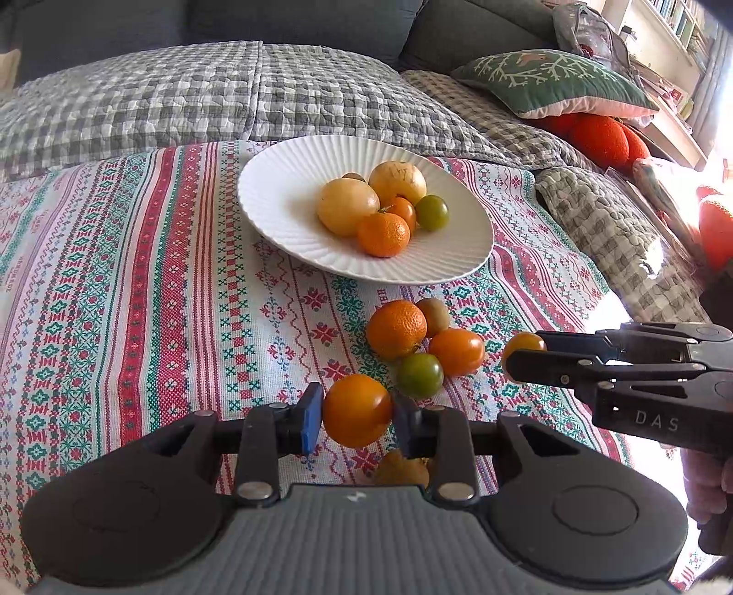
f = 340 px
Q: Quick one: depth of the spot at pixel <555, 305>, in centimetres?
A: 28.5 centimetres
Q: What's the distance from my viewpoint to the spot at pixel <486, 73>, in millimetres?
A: 545 millimetres
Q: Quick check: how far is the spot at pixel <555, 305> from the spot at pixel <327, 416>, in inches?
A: 10.0 inches
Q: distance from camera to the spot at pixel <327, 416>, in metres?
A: 0.140 metres
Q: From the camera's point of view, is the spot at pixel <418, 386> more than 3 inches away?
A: yes
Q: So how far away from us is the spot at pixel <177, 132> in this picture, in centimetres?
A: 30.5 centimetres
